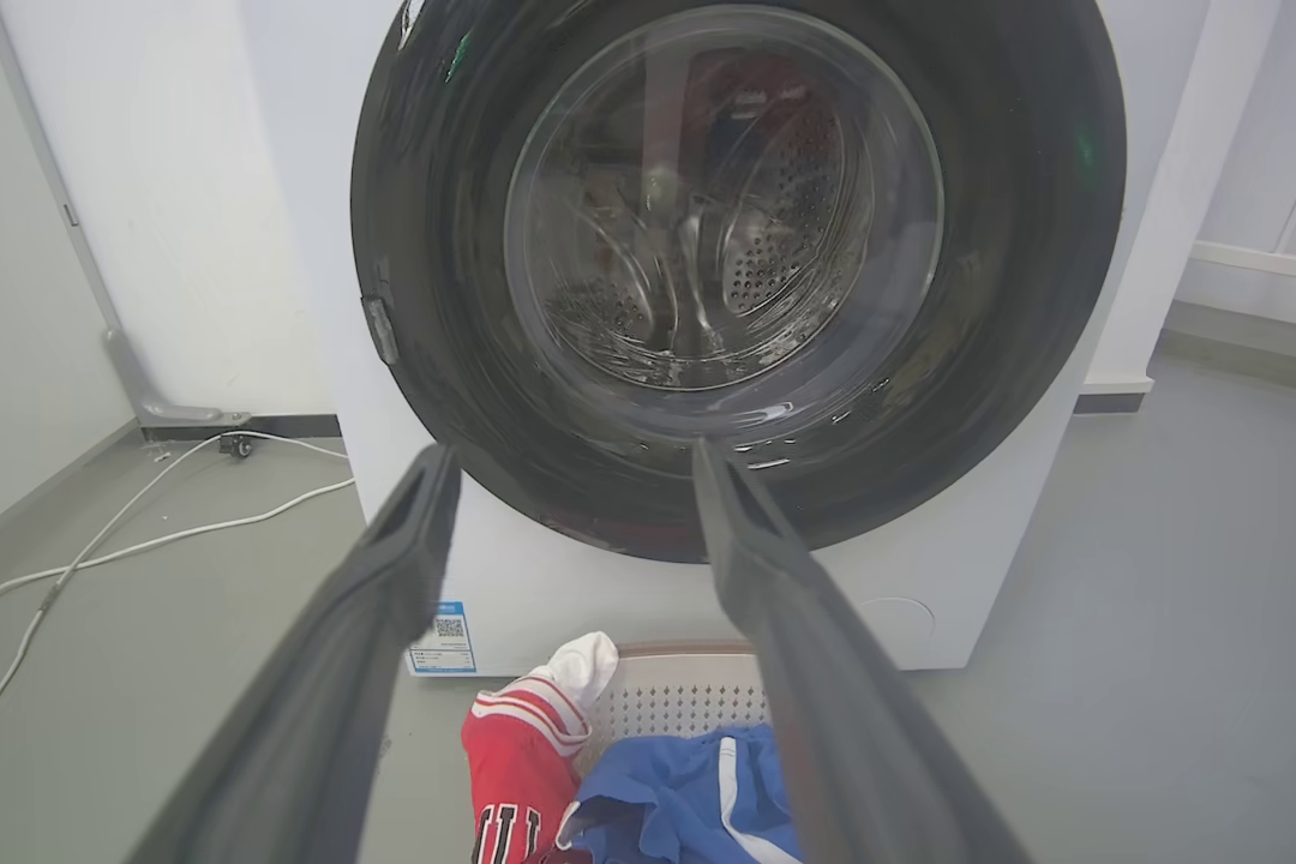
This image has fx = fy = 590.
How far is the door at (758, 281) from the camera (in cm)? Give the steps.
True span ≈ 48.8 cm
Edges: (359, 281), (1098, 281)
Span in pixels = 1098 - 359 = 739 px
Depth = focal length * true span / span in pixels = 590 * 48.8 / 739 = 39.0 cm
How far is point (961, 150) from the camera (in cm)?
35.9
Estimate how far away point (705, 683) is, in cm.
53.9
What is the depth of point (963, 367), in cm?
41.4
